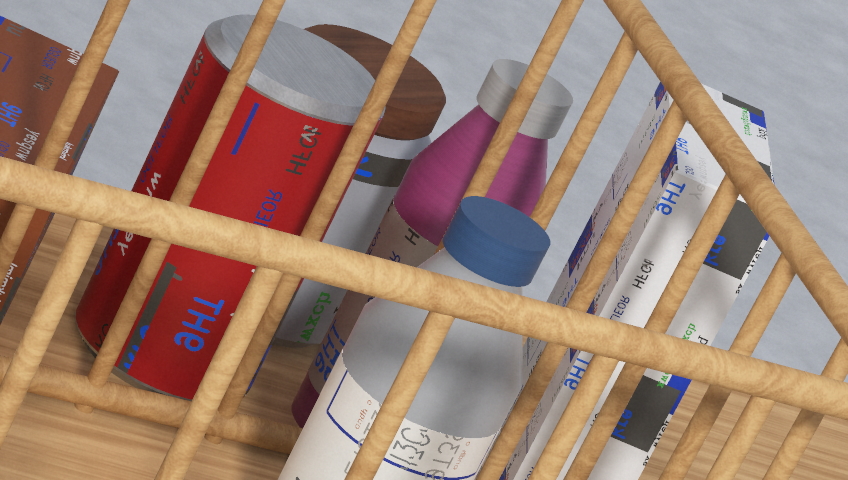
<question>Who's farther from the camera here, the bottle at (456,377) or the point at (506,18)?</question>
<answer>the point at (506,18)</answer>
<question>Calculate the distance from the can at (238,181) to the point at (506,18). I need it in m. A rough figure will do.</question>
<answer>3.3 meters</answer>
<question>the depth at the can at (238,181) (m)? A rough figure will do.</question>
<answer>1.2 meters</answer>
